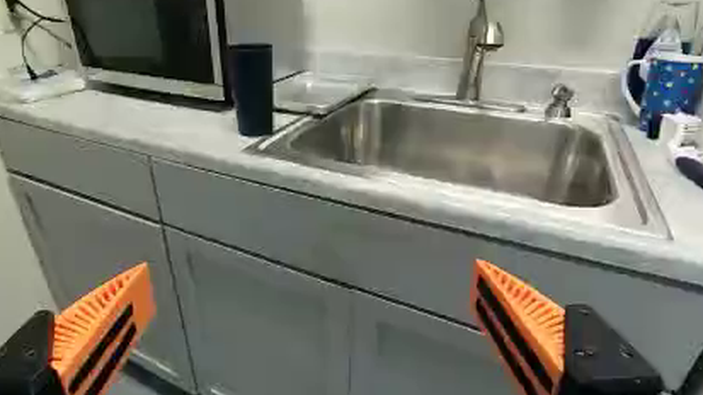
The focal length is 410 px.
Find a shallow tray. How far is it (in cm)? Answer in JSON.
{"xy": [322, 91], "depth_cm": 101.6}
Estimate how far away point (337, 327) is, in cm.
70.3
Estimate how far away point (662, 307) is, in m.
0.451
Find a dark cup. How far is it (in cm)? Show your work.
Pixel: (254, 89)
Edges: (248, 44), (261, 135)
Size in the image = sqrt((261 - 248)^2 + (135 - 44)^2) = 92 px
True size: about 15.9 cm
Depth = focal length * true size / size in the image = 410 * 15.9 / 92 = 70.9 cm
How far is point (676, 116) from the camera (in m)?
0.688
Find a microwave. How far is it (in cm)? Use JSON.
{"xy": [148, 28], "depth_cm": 87.0}
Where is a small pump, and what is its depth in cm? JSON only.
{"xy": [560, 103], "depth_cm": 82.6}
